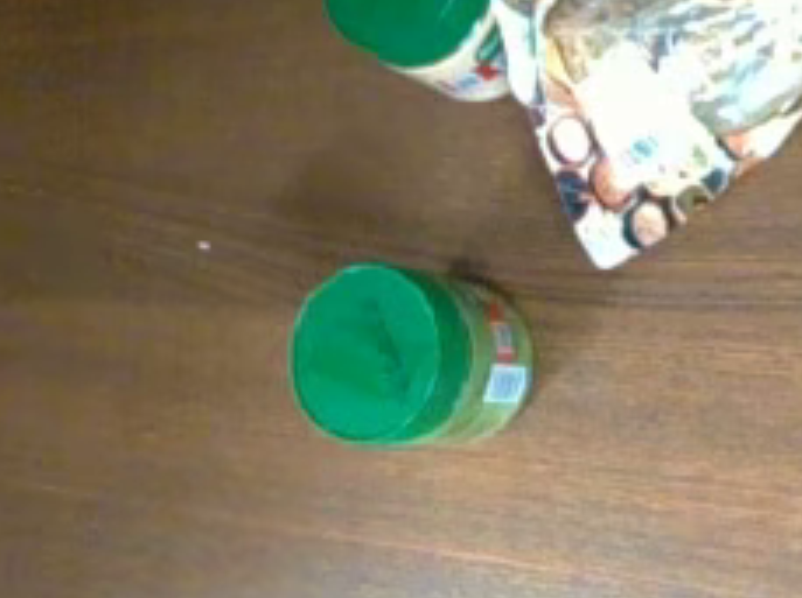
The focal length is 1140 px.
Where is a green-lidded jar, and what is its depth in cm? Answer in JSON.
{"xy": [411, 344], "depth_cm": 41.1}
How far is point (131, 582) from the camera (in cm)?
54.9
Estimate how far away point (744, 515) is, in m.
0.432
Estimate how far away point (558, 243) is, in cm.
48.6
